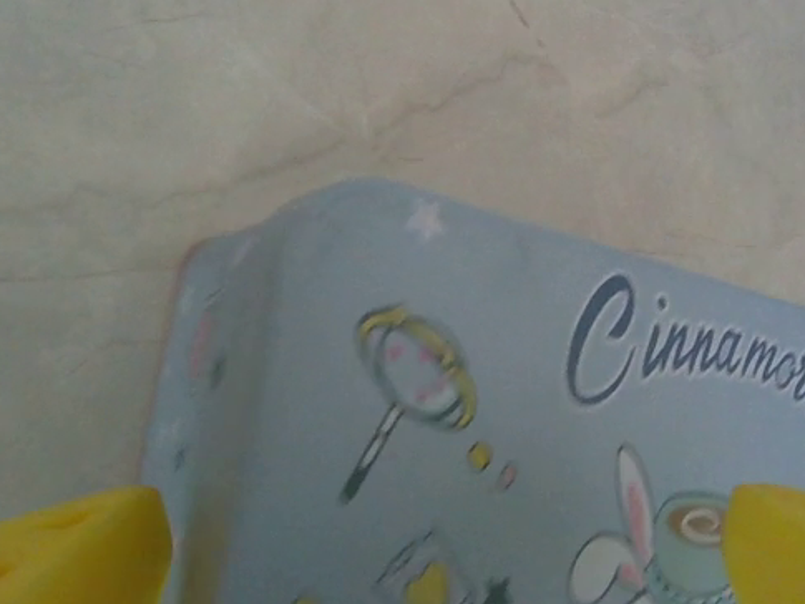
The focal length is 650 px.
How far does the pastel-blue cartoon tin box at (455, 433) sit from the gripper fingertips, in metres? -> About 0.013 m.
